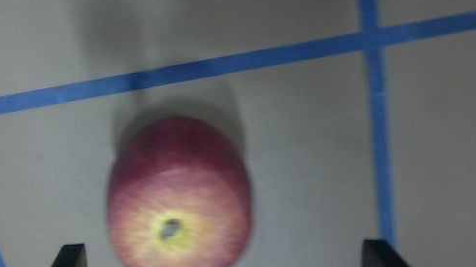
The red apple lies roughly 4 centimeters from the fingertips.
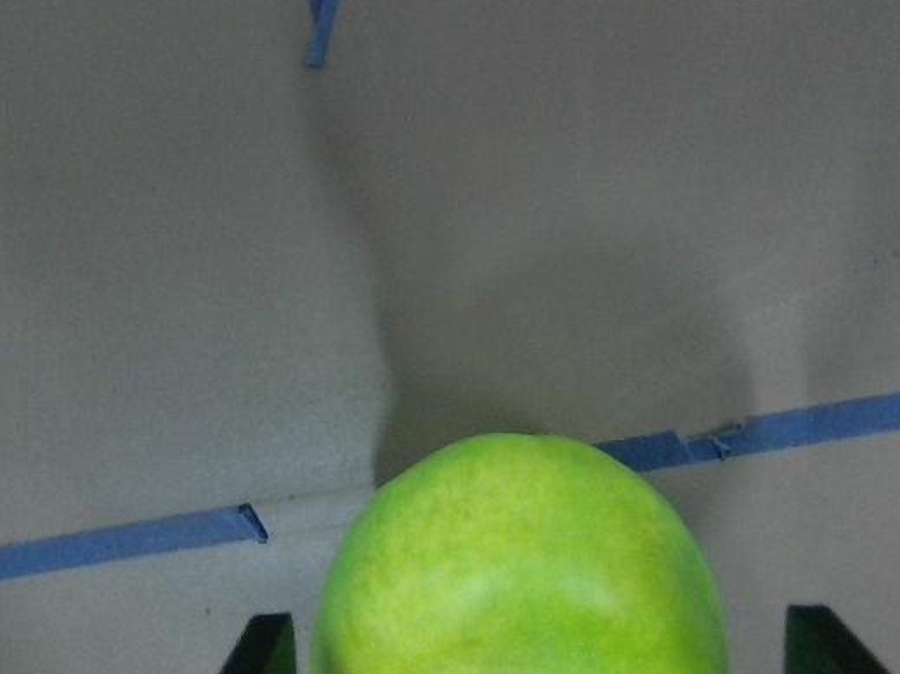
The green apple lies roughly 3 centimeters from the fingertips.
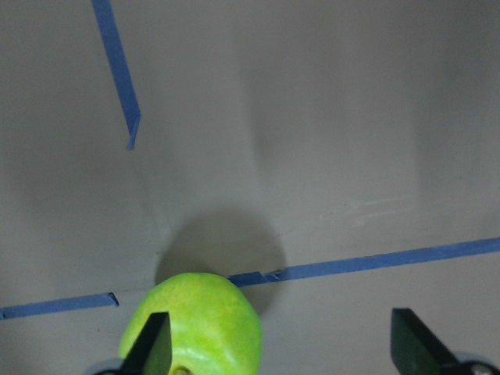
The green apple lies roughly 4 centimeters from the fingertips.
